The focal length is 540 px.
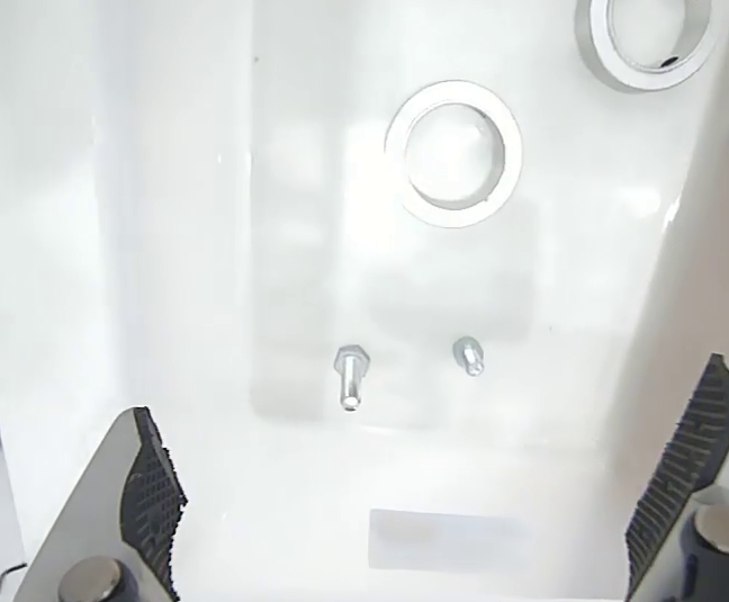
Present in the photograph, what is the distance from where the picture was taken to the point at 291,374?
0.240 meters

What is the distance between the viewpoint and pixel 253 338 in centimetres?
23.6

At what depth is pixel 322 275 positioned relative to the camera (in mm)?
227

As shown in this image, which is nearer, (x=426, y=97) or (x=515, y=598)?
(x=515, y=598)

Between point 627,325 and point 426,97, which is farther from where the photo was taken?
point 627,325

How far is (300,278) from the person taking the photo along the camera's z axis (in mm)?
228

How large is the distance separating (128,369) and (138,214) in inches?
2.54

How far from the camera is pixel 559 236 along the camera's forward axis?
0.720 feet

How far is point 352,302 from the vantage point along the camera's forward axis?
0.756 ft

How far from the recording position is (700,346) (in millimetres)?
192

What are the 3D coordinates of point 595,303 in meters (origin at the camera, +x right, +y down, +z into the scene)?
(0.098, 0.000, 0.227)

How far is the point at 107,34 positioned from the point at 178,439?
0.510 ft

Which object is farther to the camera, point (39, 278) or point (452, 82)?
point (39, 278)

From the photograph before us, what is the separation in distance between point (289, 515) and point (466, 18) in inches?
7.38

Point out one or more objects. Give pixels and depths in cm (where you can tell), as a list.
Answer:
- translucent white tray (195, 250): 22.5 cm
- shorter bolt (468, 357): 22.1 cm
- long bolt (349, 375): 22.6 cm
- drilled ring (647, 12)
- plain ring (450, 155)

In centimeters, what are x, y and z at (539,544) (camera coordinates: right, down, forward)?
(6.3, 9.1, 18.7)

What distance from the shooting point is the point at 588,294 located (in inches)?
8.90

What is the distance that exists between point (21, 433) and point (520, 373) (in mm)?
217
